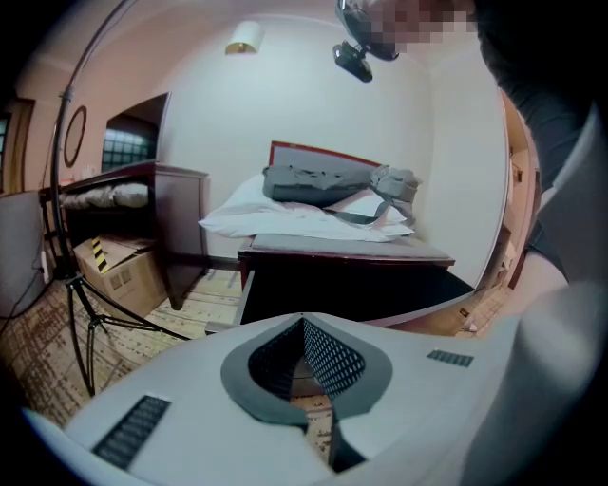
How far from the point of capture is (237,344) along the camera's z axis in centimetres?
6.8

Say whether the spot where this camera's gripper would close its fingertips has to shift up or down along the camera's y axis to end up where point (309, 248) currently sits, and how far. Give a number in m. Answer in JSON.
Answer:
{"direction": "up", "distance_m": 0.030}

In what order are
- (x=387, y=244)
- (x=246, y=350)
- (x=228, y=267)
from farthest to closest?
(x=228, y=267), (x=387, y=244), (x=246, y=350)

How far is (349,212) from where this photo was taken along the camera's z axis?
57.0 cm

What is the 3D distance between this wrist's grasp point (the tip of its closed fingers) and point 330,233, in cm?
38.5

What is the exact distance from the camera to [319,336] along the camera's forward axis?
84 mm

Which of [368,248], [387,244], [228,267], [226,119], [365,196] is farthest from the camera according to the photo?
[228,267]

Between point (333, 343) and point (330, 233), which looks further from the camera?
point (330, 233)

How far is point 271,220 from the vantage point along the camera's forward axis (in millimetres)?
475

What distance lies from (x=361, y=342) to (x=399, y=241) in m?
0.651

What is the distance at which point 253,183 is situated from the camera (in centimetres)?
58.3

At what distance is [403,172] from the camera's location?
1.954ft

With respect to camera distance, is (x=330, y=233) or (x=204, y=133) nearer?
(x=330, y=233)

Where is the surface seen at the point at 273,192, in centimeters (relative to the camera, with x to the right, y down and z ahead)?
(-9.6, -17.4, 50.6)

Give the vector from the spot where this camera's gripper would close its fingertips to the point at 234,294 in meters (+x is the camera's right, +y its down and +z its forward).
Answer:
(-0.405, 0.282, 0.690)

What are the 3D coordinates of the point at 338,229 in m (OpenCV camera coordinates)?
(0.139, -0.038, 0.501)

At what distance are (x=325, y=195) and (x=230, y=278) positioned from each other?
33.44 inches

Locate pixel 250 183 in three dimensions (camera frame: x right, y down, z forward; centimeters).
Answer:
(-21.2, -24.3, 58.0)

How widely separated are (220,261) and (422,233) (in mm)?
1733

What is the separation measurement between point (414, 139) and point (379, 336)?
1.445 metres

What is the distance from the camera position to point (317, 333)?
3.39 inches

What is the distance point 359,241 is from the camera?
486 mm

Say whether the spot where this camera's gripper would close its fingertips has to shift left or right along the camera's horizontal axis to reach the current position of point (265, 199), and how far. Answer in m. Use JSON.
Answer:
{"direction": "left", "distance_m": 0.135}

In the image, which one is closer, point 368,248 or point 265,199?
point 368,248

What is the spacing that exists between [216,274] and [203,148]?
0.872 metres

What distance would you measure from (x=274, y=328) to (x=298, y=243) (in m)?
0.324

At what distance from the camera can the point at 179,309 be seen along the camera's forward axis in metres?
0.580
